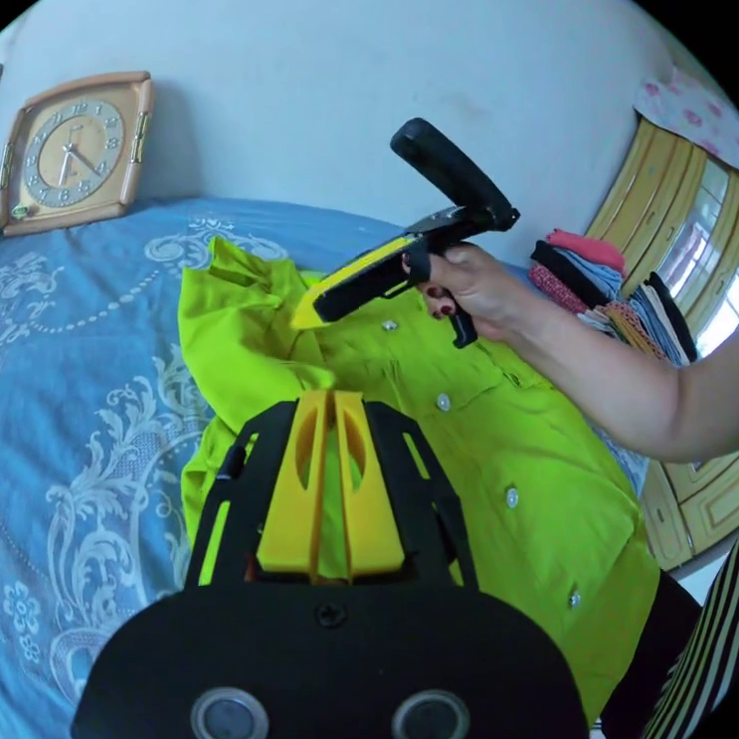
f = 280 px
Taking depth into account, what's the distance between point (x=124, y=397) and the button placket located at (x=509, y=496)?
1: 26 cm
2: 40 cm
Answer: 2
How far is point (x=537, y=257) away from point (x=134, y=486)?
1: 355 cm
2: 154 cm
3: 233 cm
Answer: 2
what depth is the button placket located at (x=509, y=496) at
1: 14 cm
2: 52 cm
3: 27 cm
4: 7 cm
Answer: 3
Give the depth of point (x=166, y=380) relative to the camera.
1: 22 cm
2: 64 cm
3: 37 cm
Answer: 1
